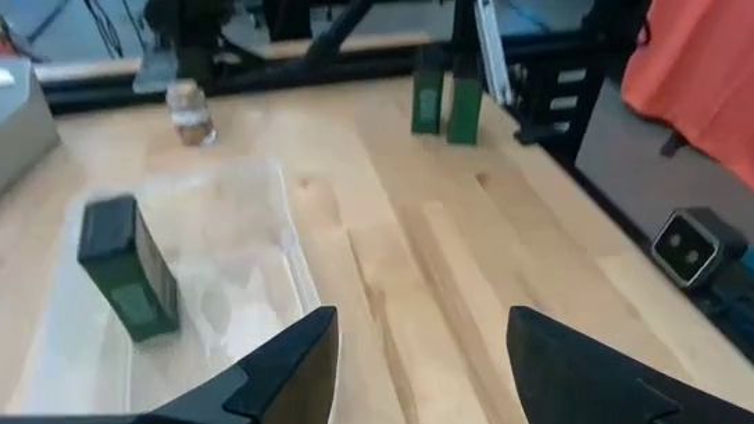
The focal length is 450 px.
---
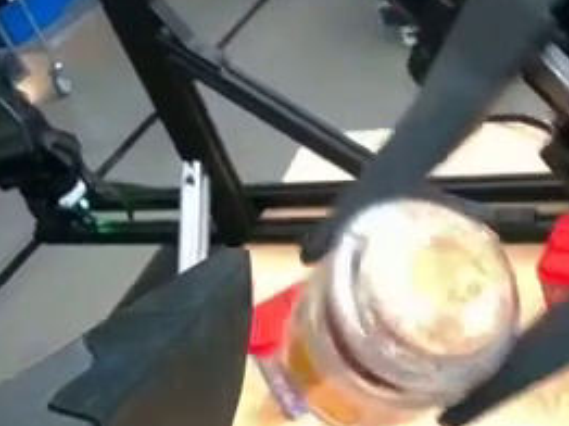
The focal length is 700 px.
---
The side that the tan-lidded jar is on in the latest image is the right.
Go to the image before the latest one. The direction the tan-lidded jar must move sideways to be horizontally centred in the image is right.
